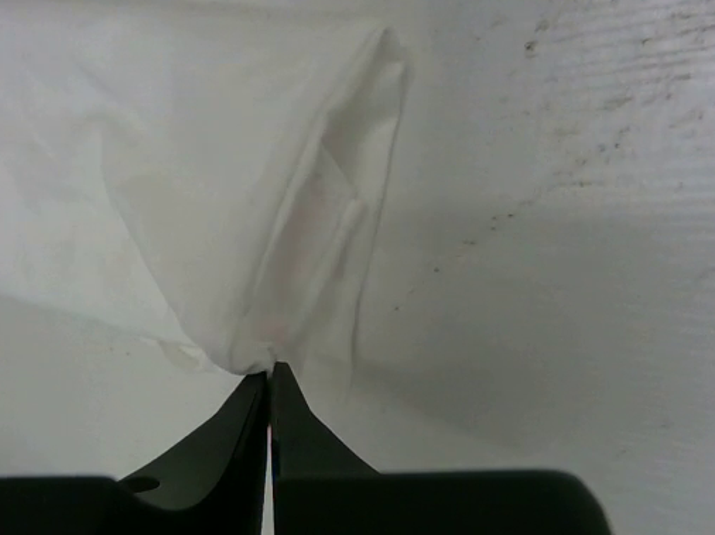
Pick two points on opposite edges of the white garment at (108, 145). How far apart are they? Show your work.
True span ~ 11.3 cm
Endpoints: (92, 315), (123, 0)
Span in the image = sqrt((123 - 92)**2 + (315 - 0)**2) = 317 px
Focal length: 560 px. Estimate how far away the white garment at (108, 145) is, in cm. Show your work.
Distance = focal length * true span / span in the image = 560 * 11.3 / 317 = 20.0 cm
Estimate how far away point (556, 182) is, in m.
0.135
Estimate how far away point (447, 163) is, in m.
0.148
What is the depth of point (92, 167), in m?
0.203
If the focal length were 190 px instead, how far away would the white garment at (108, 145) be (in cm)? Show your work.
Distance = focal length * true span / span in the image = 190 * 11.3 / 317 = 6.8 cm
